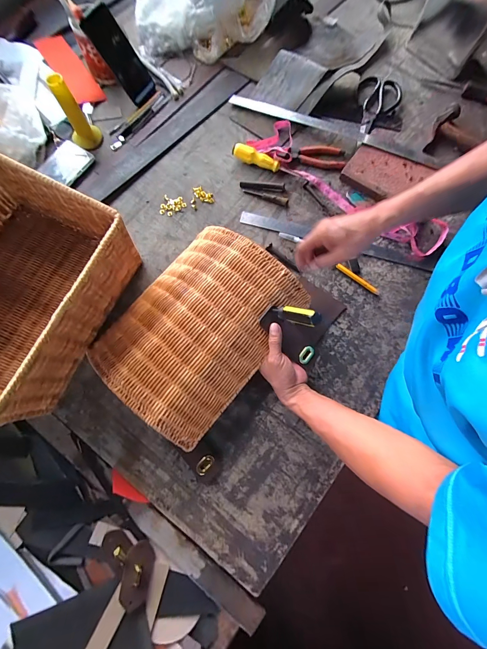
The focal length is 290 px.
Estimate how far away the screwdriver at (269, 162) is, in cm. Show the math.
Opposite edges: (234, 145), (307, 179)
Real size parallel to the image plane ≈ 16.7 cm
Size in the image = √((307 - 234)² + (179 - 145)²) = 81 px
Distance = focal length · real size / size in the image = 290 · 16.7 / 81 = 59.8 cm
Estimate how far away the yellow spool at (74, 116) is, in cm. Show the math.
Opposite edges: (46, 78), (96, 149)
Real size parallel to the image plane ≈ 16.8 cm
Size in the image = √((96 - 46)² + (149 - 78)²) = 87 px
Distance = focal length · real size / size in the image = 290 · 16.8 / 87 = 56.0 cm
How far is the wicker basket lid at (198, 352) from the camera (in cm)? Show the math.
Opposite edges: (266, 251), (132, 412)
Real size parallel to the image plane ≈ 35.4 cm
Size in the image = √((266 - 132)² + (412 - 251)²) = 209 px
Distance = focal length · real size / size in the image = 290 · 35.4 / 209 = 49.1 cm
